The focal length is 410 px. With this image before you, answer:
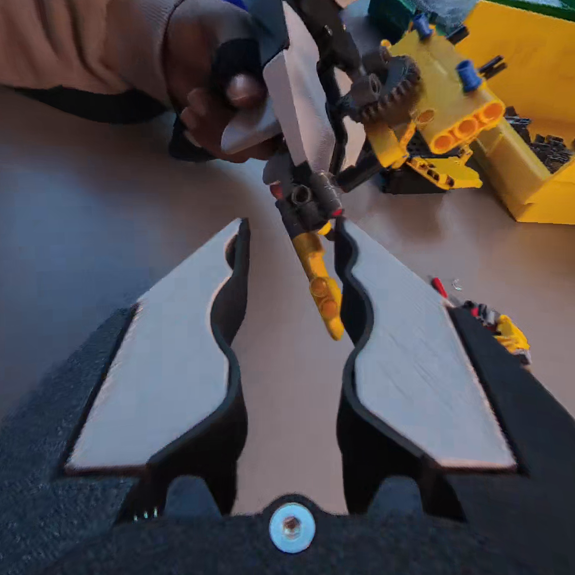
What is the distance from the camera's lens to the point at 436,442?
67 mm

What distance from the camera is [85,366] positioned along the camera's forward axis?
8.1cm

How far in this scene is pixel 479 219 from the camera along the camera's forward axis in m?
0.337

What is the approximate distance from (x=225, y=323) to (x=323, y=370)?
0.133 meters

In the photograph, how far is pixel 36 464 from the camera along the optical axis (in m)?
0.065

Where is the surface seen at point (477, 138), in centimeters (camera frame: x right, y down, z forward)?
(17.1, -13.5, 35.5)

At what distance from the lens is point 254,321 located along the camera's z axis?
9.05 inches

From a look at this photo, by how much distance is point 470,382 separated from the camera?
7.6 cm

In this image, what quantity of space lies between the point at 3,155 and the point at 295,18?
0.662 ft

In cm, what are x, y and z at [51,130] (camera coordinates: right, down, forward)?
(-16.4, -11.0, 28.2)

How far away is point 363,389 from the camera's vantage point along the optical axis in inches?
2.98

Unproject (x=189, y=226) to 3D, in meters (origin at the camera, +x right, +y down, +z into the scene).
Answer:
(-0.062, -0.040, 0.260)

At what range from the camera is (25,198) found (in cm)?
24.3

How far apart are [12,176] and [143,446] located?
0.827 feet

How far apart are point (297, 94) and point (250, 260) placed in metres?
0.115

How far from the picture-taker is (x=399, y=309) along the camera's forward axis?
3.69 inches
